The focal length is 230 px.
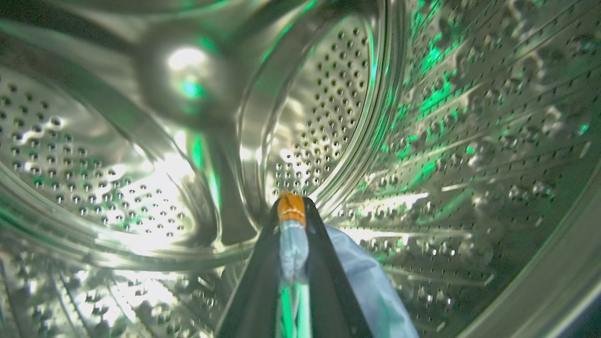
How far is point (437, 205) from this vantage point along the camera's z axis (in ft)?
0.776

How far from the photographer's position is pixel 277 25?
249 mm

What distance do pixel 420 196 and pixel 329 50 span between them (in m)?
0.204

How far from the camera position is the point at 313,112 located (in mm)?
318

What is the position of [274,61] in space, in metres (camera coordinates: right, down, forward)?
(-0.029, -0.120, 0.272)

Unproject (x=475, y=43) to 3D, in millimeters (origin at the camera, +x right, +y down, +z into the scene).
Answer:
(160, -109, 202)

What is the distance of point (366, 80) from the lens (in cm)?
30.9

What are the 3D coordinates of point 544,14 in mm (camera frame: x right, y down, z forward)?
(174, -106, 149)

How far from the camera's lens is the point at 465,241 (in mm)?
198

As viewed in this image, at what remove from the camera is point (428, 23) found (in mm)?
243

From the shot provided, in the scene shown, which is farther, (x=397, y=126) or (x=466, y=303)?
(x=397, y=126)

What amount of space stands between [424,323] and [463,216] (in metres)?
0.100

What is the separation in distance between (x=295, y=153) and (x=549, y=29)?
27.1 cm

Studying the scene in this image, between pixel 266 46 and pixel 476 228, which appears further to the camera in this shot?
pixel 266 46

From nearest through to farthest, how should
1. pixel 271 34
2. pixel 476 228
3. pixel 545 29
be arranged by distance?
1. pixel 545 29
2. pixel 476 228
3. pixel 271 34

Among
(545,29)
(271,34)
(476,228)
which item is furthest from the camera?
(271,34)

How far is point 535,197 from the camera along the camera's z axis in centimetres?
15.7

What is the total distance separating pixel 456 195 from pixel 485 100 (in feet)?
0.299

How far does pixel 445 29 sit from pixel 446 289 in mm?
248

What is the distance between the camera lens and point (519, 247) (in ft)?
0.517

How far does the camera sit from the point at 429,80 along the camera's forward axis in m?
0.258

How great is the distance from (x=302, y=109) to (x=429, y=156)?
166mm

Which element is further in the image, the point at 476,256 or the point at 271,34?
the point at 271,34
